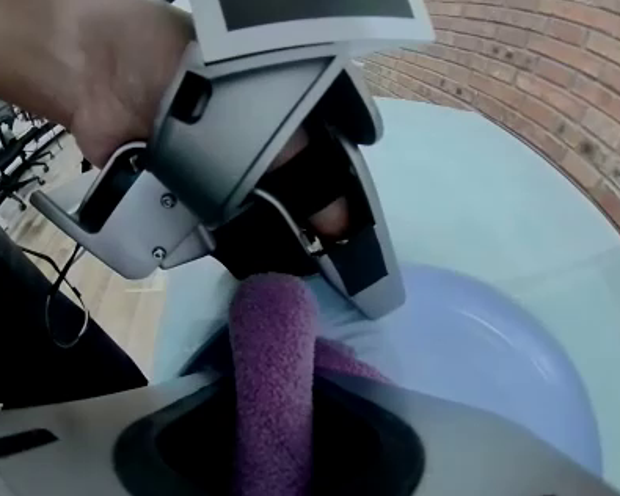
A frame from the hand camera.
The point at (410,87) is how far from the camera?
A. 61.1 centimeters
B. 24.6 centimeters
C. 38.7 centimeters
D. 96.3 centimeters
D
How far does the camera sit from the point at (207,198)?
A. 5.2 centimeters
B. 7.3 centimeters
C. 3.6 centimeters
B
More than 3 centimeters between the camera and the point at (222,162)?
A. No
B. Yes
B
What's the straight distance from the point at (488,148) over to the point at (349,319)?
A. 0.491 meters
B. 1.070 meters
A
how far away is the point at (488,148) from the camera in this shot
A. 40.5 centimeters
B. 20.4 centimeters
A
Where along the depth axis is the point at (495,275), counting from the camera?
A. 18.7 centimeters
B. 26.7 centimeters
A
